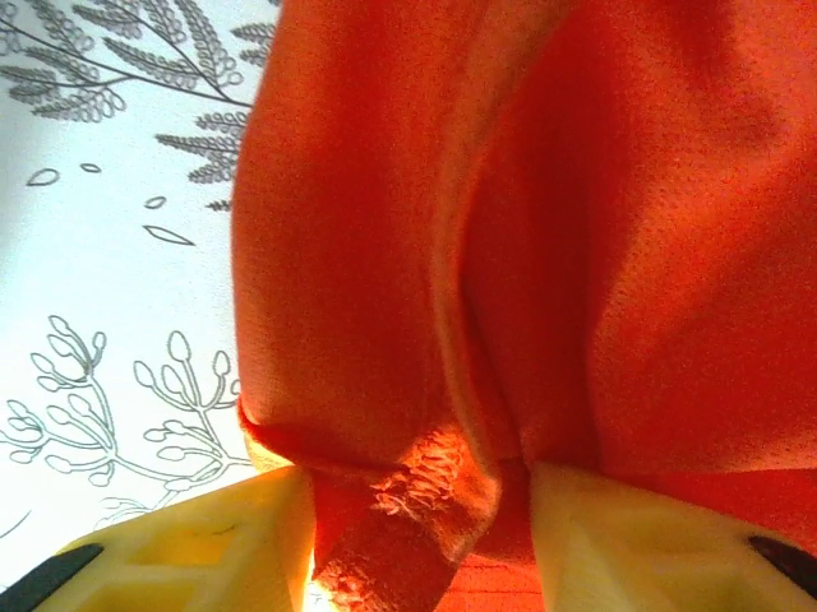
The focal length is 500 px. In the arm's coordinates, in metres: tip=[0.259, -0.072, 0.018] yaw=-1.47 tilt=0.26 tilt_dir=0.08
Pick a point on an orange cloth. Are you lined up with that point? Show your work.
Orange cloth: pixel (526, 219)
Where the gripper would land: (422, 488)
Offset right in the picture ~ 0.019 m
Offset up in the picture ~ 0.049 m
Picture right, in the arm's axes = (cos(yaw), sin(yaw)) = (cos(-1.47), sin(-1.47)) = (0.101, -0.995)
Picture up, in the arm's axes = (-sin(yaw), cos(yaw)) = (0.995, 0.101)
Move = offset right * picture right + offset up * picture up = 0.019 * (0.101, -0.995) + 0.049 * (0.995, 0.101) = (0.051, -0.014) m
New position = tip + move = (0.259, -0.072) + (0.051, -0.014) = (0.310, -0.086) m
Length of the move = sqrt(0.051**2 + (-0.014)**2) = 0.053 m
Lined up (within 0.02 m)? 0.053 >= 0.02, so no
